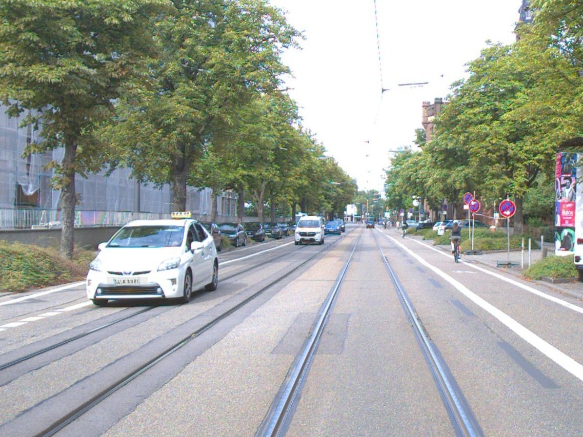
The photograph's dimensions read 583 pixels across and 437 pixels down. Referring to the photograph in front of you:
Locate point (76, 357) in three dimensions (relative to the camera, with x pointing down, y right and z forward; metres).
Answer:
(1.46, -2.35, 9.36)

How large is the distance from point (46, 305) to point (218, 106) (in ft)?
69.1

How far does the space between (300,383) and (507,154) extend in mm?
38600

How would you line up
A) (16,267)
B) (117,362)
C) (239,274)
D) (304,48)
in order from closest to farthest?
(117,362), (16,267), (239,274), (304,48)

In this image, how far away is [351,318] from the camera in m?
13.0

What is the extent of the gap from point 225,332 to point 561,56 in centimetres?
1653

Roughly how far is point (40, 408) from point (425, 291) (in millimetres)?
12345

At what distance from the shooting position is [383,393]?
7.17 m

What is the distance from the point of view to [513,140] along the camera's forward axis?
45.8 meters

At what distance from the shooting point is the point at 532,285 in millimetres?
20722

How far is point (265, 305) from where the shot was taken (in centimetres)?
1503

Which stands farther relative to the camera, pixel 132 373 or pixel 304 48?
pixel 304 48

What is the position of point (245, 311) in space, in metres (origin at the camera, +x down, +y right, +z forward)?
(1.48, -0.77, 14.05)

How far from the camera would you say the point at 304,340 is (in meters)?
10.6

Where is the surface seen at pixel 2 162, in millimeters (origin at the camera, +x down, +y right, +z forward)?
(-2929, -15761, 47335)

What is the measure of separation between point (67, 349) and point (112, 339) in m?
0.73

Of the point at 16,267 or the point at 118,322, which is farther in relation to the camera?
the point at 16,267

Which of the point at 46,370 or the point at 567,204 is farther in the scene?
the point at 567,204

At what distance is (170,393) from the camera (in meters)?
7.42

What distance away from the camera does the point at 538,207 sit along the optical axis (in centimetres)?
6059

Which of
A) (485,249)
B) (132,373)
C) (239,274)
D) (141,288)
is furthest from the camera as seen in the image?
(485,249)

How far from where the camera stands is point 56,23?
22.3m

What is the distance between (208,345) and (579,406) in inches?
187
